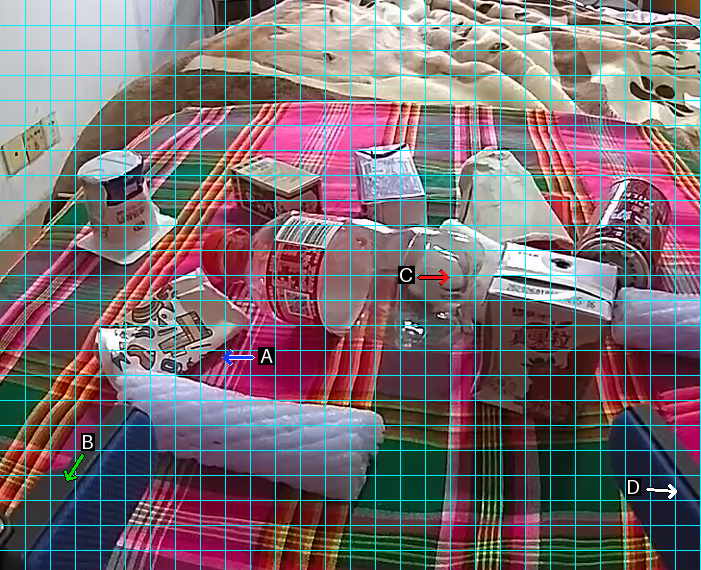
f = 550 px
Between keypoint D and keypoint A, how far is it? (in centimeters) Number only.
24.0
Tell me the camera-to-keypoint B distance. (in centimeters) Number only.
8.3
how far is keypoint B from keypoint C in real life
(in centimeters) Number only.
19.1
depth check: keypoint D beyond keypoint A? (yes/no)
no
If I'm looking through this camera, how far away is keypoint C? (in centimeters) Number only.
24.5
